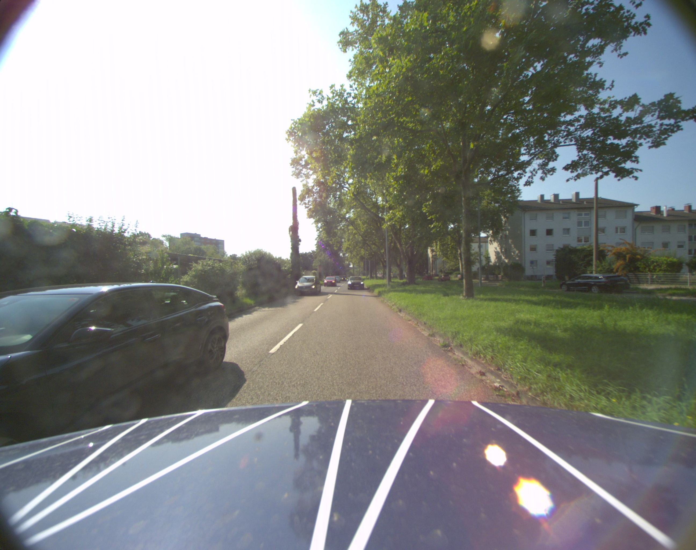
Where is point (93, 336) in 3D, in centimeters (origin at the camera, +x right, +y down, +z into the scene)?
(-278, 64, 266)

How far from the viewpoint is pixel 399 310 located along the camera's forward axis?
971cm

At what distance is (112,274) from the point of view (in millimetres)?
6332

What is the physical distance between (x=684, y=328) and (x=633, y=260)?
2934cm

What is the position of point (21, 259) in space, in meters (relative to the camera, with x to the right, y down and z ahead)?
(-6.03, -0.33, 4.50)

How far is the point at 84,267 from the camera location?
18.6ft

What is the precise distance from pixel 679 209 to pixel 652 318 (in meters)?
70.1

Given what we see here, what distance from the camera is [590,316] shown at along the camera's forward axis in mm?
5719

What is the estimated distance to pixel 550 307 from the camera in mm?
7225

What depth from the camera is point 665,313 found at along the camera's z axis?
6.09 m

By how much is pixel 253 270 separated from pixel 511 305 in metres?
14.1

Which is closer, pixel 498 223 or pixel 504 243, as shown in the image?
pixel 498 223

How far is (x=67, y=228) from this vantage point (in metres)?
6.02

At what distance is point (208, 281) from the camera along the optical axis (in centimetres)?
1049

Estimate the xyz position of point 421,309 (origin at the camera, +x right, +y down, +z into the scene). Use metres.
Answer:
(2.40, 1.06, 8.13)

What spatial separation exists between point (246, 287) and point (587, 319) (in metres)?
15.5

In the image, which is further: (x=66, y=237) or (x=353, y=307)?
(x=353, y=307)

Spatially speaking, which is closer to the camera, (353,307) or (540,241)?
(353,307)

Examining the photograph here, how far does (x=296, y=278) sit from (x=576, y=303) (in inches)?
898

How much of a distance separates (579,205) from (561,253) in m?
20.8

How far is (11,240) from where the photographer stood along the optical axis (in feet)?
14.3

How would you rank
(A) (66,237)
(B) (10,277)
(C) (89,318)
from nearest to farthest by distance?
(C) (89,318), (B) (10,277), (A) (66,237)

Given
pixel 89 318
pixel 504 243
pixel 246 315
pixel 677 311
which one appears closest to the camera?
pixel 89 318
